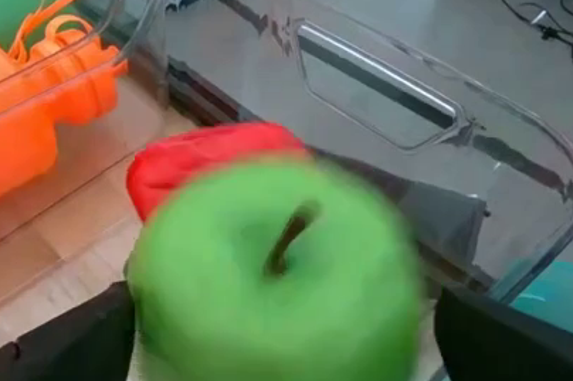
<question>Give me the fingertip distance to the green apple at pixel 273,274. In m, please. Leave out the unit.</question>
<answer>0.012</answer>
